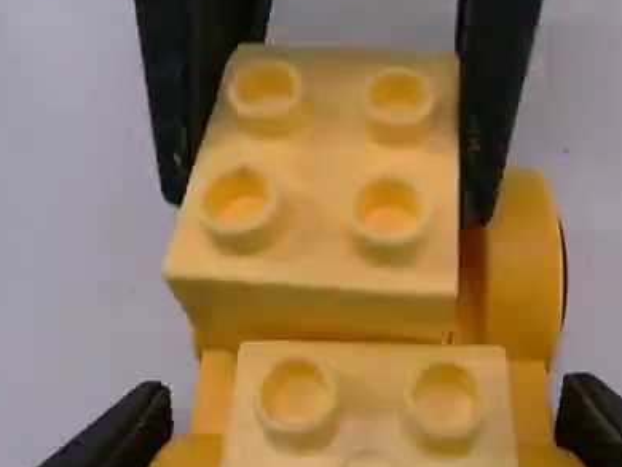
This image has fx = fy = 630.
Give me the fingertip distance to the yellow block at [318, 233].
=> 38 millimeters
